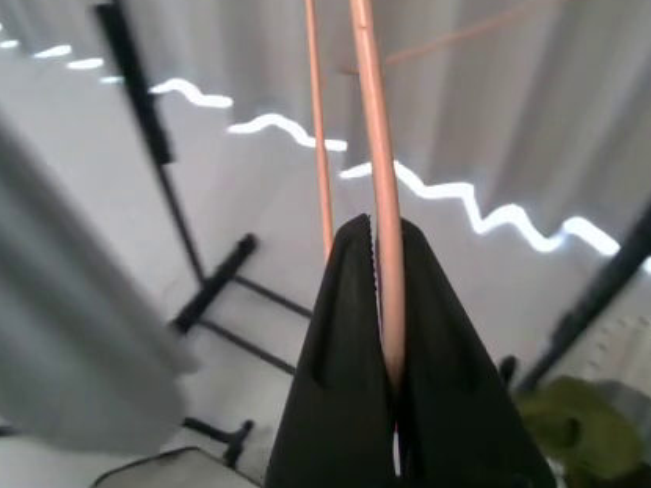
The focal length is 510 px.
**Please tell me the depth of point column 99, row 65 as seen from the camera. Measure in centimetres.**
about 182.9 centimetres

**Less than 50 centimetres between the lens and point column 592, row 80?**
no

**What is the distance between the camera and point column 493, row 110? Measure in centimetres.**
about 124.5 centimetres

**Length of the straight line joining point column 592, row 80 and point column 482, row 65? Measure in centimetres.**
about 23.7 centimetres

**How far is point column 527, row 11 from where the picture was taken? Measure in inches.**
about 40.5 inches

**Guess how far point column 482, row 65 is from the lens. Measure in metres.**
about 1.172 metres

